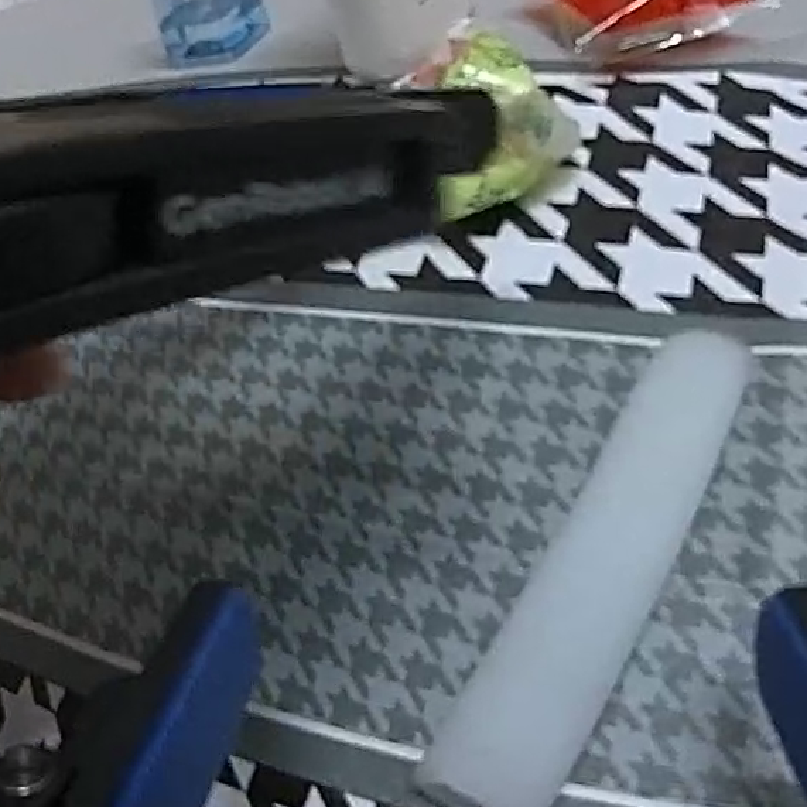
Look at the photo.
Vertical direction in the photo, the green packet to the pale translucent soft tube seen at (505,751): down.
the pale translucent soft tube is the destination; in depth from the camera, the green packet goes closer
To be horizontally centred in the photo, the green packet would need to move left.
